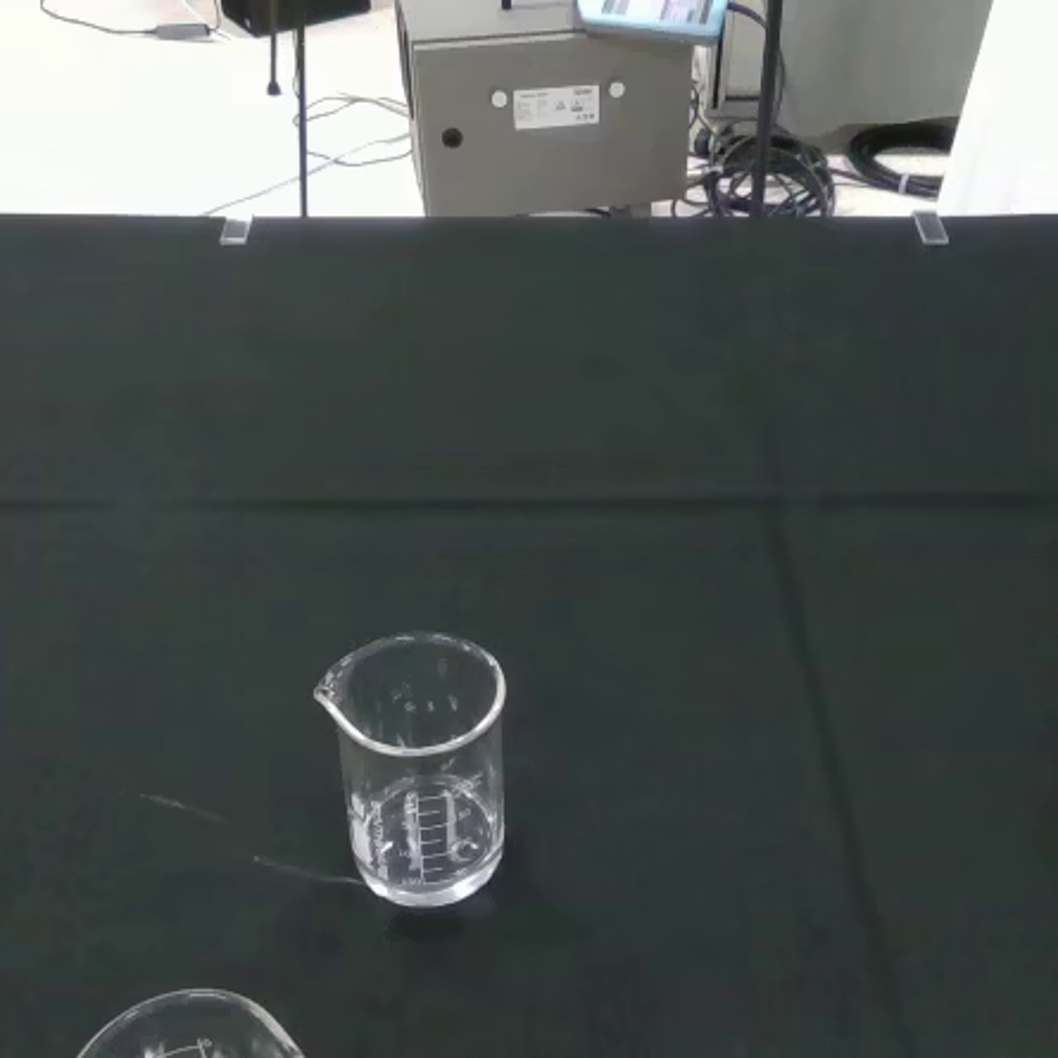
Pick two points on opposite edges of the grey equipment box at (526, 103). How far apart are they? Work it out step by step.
Real size ≈ 39.2 cm
Opposite edges: (410, 103), (688, 103)
Size in the image = 688 - 410 = 278 px
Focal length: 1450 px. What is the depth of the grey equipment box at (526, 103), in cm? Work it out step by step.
Depth = focal length · real size / size in the image = 1450 · 39.2 / 278 = 204.5 cm
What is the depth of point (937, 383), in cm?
90.2
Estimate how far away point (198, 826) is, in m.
0.629
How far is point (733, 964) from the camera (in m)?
0.582
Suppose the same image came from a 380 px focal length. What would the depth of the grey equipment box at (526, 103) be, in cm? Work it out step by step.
Depth = focal length · real size / size in the image = 380 · 39.2 / 278 = 53.6 cm
